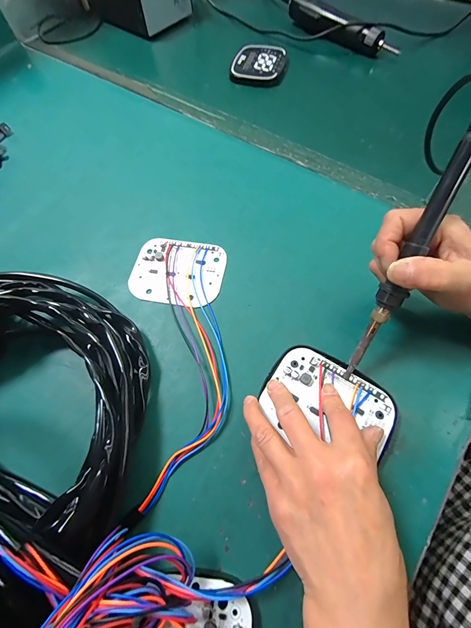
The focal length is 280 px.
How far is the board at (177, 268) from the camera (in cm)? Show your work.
Edges: (130, 273), (224, 273)
Real span ≈ 10.6 cm
Apparent span = 224 - 130 = 94 px
Distance = focal length × real span / apparent span = 280 × 10.6 / 94 = 31.6 cm
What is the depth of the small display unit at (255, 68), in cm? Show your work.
Edges: (230, 65), (287, 65)
Real span ≈ 9.9 cm
Apparent span = 287 - 230 = 57 px
Distance = focal length × real span / apparent span = 280 × 9.9 / 57 = 48.6 cm
